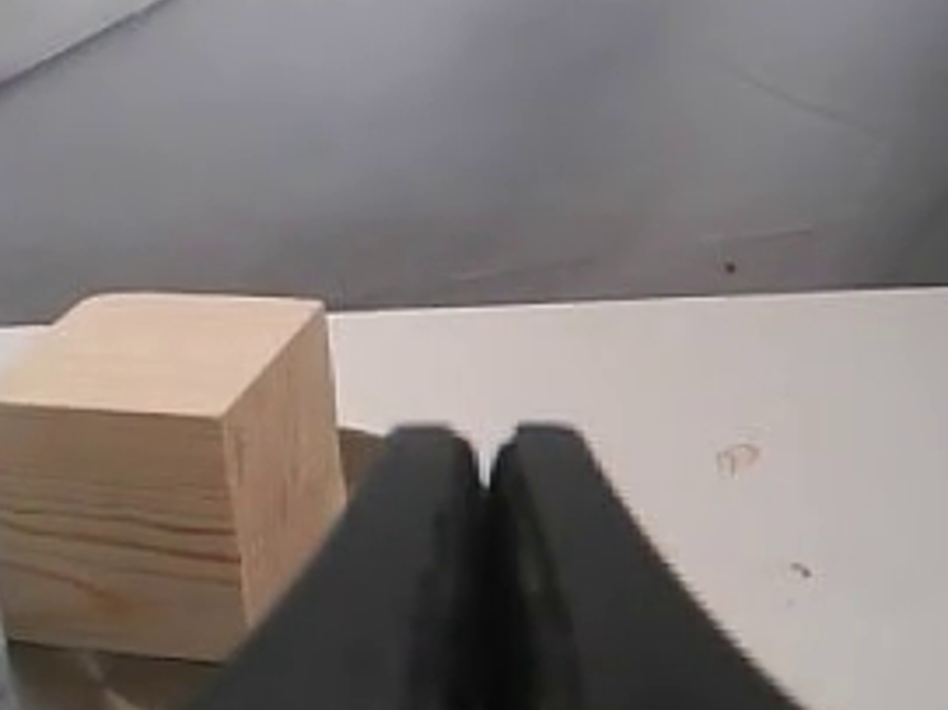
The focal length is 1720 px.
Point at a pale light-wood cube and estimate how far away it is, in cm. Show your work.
Location: (155, 452)
Edges: (155, 295), (155, 652)
Size in pixels = 652 − 295 = 357 px
True size ≈ 10.9 cm
Distance = focal length × true size ÷ size in pixels = 1720 × 10.9 ÷ 357 = 52.5 cm
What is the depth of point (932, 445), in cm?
59.6
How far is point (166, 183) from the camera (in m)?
1.007
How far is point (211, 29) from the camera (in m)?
0.961
